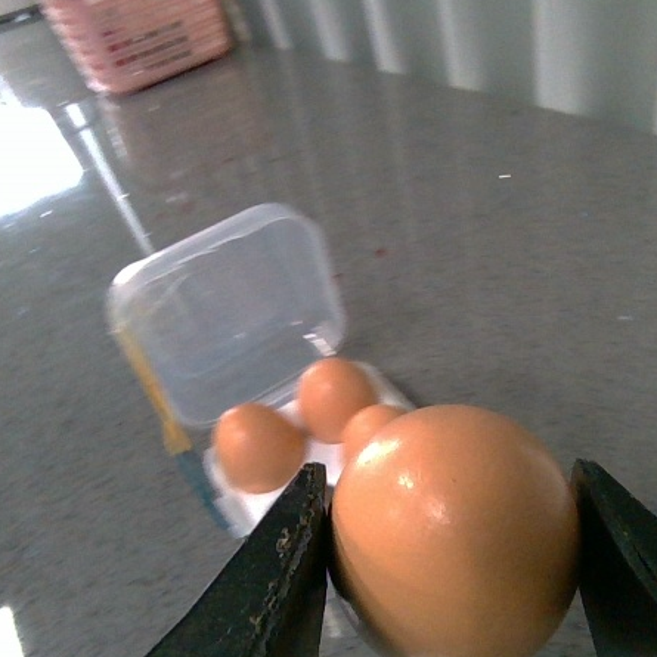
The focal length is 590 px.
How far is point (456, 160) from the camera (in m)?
0.58
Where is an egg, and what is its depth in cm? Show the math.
Pixel: (453, 557)
Edges: (332, 543), (578, 543)
Span in the image = 578 - 332 = 246 px
Physical span ≈ 3.6 cm
Depth = focal length × physical span / span in the image = 590 × 3.6 / 246 = 8.6 cm
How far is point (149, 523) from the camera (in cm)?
32.1
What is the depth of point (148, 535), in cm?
31.5
